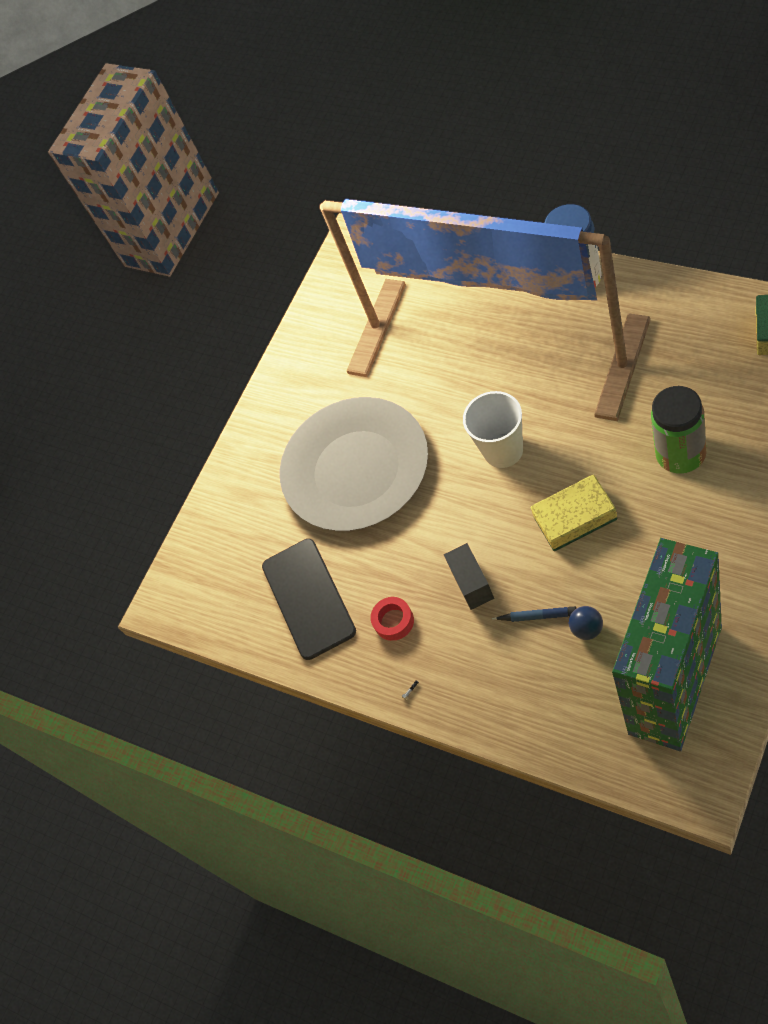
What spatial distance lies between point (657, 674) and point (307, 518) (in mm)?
562

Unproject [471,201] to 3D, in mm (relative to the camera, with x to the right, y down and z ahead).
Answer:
(204, -724, 2956)

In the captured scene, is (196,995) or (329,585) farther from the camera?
(196,995)

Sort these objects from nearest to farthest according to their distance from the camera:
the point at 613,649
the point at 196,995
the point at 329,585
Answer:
the point at 613,649, the point at 329,585, the point at 196,995

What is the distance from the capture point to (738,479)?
1538 millimetres

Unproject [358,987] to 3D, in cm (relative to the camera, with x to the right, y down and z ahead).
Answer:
(-4.4, 82.1, 218.8)

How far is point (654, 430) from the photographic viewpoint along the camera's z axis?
4.929 feet

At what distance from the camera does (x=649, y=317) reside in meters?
1.67

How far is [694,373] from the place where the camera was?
5.321 ft

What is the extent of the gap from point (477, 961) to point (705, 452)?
2.161 ft

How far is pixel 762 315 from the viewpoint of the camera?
62.75 inches

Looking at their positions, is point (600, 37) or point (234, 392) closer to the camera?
point (234, 392)

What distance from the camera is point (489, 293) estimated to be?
176.3 cm

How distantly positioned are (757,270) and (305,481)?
1.41 m

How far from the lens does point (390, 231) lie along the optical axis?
1543mm

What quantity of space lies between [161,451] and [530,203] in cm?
101.5

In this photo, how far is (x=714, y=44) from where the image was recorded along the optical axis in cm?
299.7
